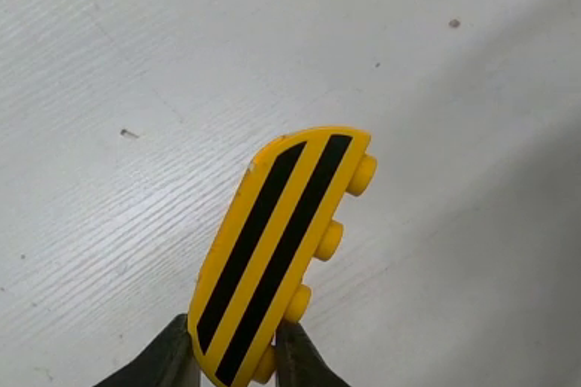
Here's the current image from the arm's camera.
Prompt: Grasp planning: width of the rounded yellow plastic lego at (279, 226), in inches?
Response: 0.8

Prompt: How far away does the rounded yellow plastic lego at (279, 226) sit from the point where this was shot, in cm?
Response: 12.2

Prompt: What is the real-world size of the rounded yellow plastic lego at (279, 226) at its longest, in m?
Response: 0.059

